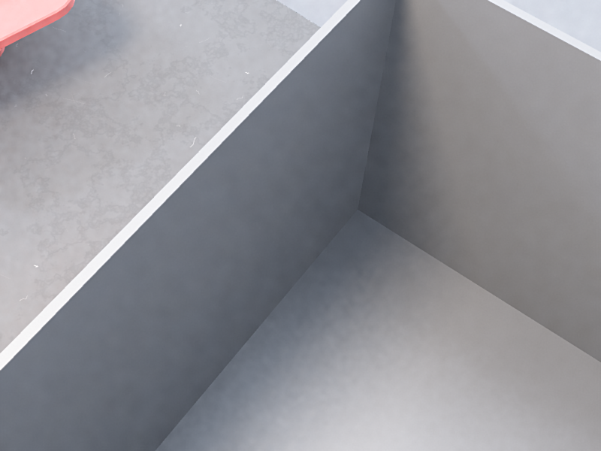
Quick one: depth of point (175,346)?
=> Estimated at 0.484 meters.
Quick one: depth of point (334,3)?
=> Estimated at 1.682 meters.
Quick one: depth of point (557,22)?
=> Estimated at 1.684 meters.
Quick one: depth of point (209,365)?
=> Estimated at 0.549 meters.
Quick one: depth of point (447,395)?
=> Estimated at 0.577 meters.
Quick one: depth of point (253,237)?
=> Estimated at 0.494 meters.
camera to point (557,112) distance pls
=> Roughly 0.466 meters from the viewpoint.
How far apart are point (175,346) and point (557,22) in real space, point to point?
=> Close to 1.360 meters.
